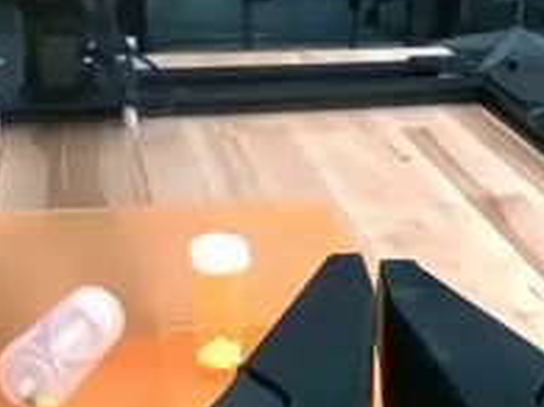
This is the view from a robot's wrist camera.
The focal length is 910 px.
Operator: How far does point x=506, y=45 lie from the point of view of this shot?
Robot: around 135.2 inches
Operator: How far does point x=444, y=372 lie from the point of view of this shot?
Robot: around 2.9 inches
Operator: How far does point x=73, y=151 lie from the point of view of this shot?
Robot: around 27.3 inches
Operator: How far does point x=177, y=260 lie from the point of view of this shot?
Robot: around 17.8 inches
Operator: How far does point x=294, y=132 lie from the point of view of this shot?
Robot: around 29.3 inches
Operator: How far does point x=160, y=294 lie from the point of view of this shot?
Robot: around 18.0 inches
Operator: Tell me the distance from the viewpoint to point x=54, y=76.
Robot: around 29.4 inches
